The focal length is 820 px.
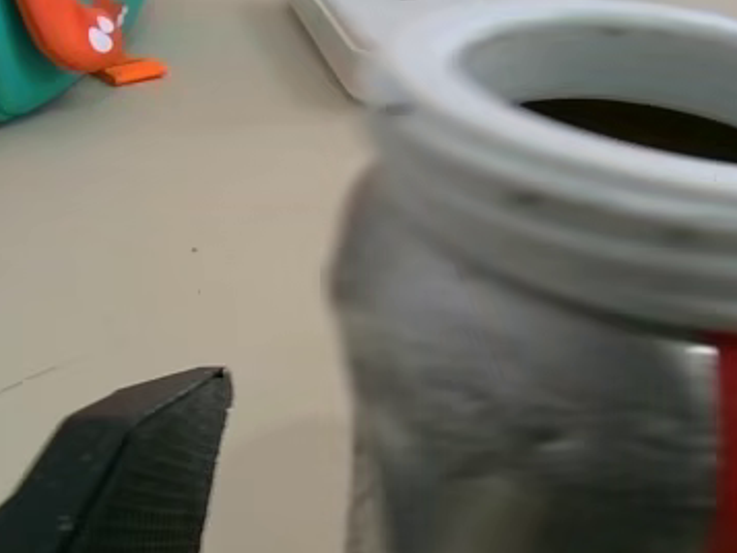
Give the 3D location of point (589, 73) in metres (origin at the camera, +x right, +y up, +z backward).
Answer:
(0.019, 0.018, -0.071)

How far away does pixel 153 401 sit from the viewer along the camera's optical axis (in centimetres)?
8.1

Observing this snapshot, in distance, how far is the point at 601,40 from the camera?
2.74 inches

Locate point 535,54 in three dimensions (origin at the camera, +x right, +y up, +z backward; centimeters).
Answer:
(1.4, 1.9, -7.0)

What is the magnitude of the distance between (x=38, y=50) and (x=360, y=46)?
125 millimetres

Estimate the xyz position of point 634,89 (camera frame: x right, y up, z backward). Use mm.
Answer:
(23, 16, -71)

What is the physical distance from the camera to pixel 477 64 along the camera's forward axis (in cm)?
6.6

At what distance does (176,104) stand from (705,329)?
1.035ft

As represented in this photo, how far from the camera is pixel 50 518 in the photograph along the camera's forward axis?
2.51 inches

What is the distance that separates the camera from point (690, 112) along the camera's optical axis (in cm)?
7.0

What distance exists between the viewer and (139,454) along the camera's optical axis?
0.239 ft

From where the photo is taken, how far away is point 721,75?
6.8 cm

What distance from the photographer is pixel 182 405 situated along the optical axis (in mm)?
85

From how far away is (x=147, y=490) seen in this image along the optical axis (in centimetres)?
7.4
